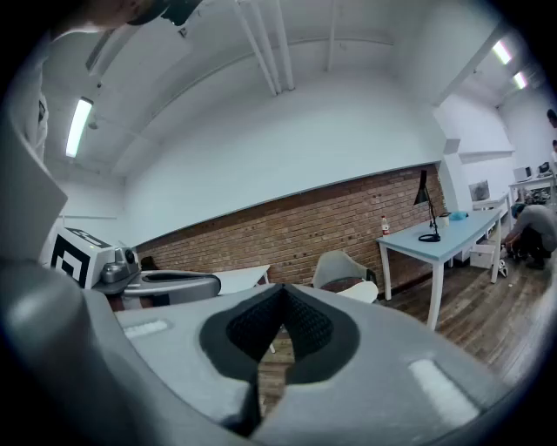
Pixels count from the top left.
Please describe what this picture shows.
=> The picture is a wide-angle view past a grey gripper with dark-lined jaws into a room with a partly brick wall, a light-blue table holding a black desk lamp, a pale chair, and a person bending down at the right.
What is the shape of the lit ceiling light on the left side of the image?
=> The ceiling light is a long, narrow rectangle.
Tell me how far into the scene the chair at (338, 267) sits, measured from the camera.
=> That's 3.7 feet.
